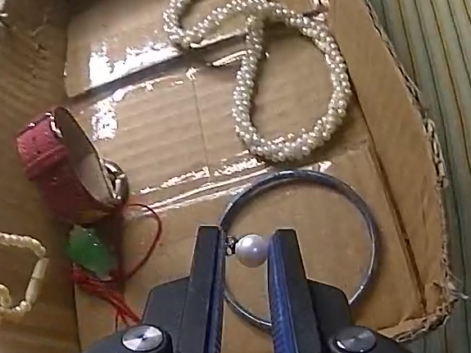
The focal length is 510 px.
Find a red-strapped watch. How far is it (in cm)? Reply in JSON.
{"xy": [80, 188], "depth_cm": 20.5}
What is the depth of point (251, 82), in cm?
25.3
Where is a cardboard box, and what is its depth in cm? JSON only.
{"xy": [80, 40], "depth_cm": 30.9}
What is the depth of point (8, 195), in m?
0.21
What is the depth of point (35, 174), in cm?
20.0
